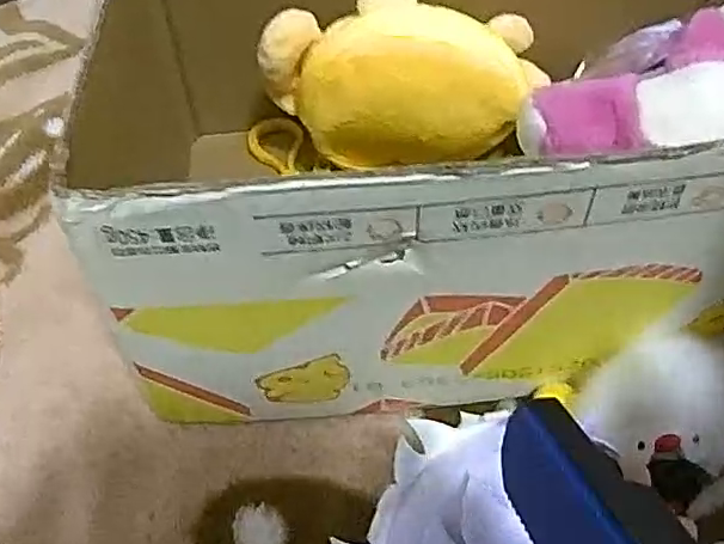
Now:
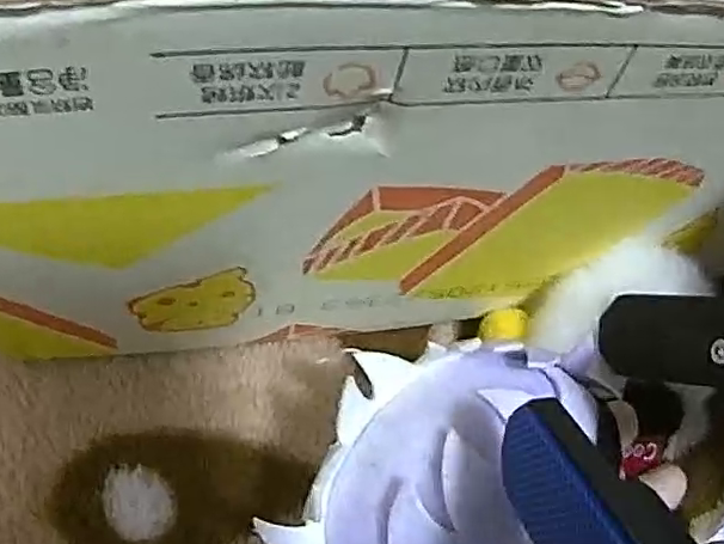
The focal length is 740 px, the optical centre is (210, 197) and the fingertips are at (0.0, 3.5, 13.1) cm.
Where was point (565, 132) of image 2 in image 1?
[560, 251]
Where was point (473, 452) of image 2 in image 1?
[490, 493]
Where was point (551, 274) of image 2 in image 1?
[587, 357]
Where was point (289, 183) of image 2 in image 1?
[360, 295]
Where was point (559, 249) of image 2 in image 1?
[587, 337]
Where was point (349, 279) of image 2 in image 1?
[419, 363]
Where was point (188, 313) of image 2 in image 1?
[302, 389]
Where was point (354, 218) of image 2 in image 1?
[411, 318]
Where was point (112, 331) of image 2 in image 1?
[246, 402]
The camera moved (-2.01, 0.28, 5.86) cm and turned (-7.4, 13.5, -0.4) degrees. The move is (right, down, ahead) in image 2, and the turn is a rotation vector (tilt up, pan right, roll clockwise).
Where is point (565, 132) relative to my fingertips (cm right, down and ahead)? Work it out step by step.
Match in image 1: (560, 251)
Lens distortion: large, but it mostly cancels out here
Without the rotation = (560, 251) rotated by (7.4, -13.5, 0.4) degrees = (364, 156)
Shift in x = 364 − 565 = -201 px
Pixels from centre = 364 − 210 = 154 px
Depth = (focal length × move right − pixels from centre × move ahead) ÷ shift = (740 × (-2.01) − 154 × 5.86) ÷ (-201) = (-1487.4 − 902.44) ÷ (-201) = -2389.84 ÷ (-201) = 11.9 cm
Right of the camera ≈ 6.3 cm
Down from the camera ≈ -1.2 cm
Offset = (right, down, depth) − fingertips = (6.3, -1.2, 11.9) − (0.0, 3.5, 13.1) = (6.3, -4.7, -1.2) cm
Would the fingertips close on that exact spot? no
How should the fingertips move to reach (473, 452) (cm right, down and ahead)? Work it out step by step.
Match in image 1: (490, 493)
Lens distortion: too large to triangulate
Depth by eye ≈ 12.2 cm
Right of the camera ≈ 4.8 cm
Down from the camera ≈ 4.6 cm
Offset = (right, down, depth) − fingertips = (4.8, 4.6, 12.2) − (0.0, 3.5, 13.1) = (4.8, 1.1, -0.9) cm
Would the fingertips close on that exact spot? maybe
